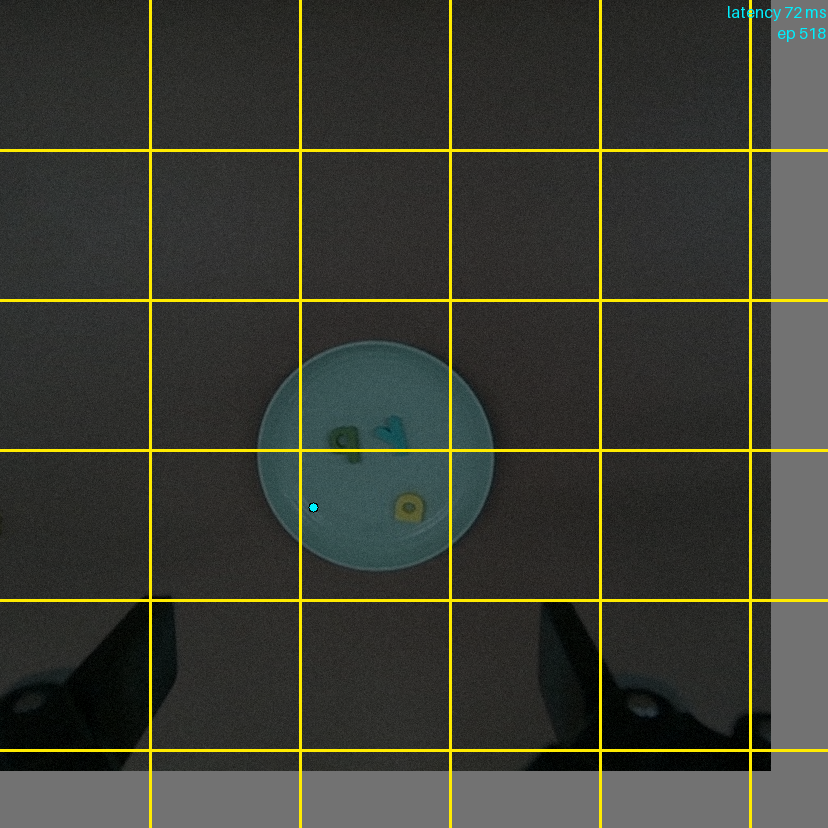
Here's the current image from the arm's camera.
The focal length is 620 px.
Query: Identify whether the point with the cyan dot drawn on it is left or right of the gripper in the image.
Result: left
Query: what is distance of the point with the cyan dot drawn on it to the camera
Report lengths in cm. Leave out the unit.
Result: 55.0
